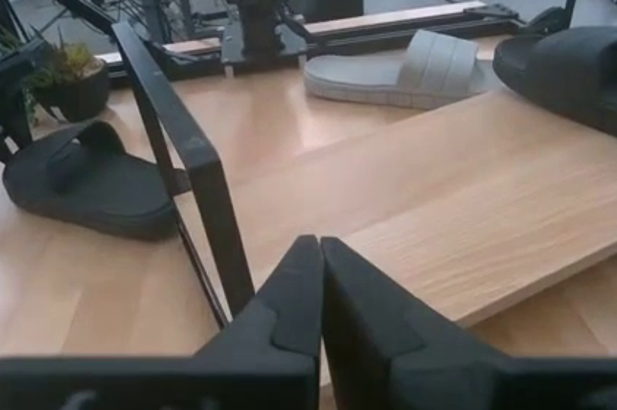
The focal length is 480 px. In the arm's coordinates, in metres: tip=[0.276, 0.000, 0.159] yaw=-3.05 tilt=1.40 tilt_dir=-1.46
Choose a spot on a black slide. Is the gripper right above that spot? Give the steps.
Black slide: pixel (604, 75)
Going straight down, the gripper lands: below the picture
Offset right in the picture ≈ 0.224 m
Offset up in the picture ≈ 0.259 m
Picture right, in the arm's axes = (cos(yaw), sin(yaw)) = (cos(-3.05), sin(-3.05)) = (-0.996, -0.091)
Picture up, in the arm's axes = (-sin(yaw), cos(yaw)) = (0.091, -0.996)
Move = offset right * picture right + offset up * picture up = 0.224 * (-0.996, -0.091) + 0.259 * (0.091, -0.996) = (-0.200, -0.278) m
Goal = tip + move = (0.276, 0.000) + (-0.200, -0.278) = (0.076, -0.278) m
Length of the move = sqrt((-0.200)^2 + (-0.278)^2) = 0.342 m
Lined up (within 0.02 m)? 0.342 >= 0.02, so no
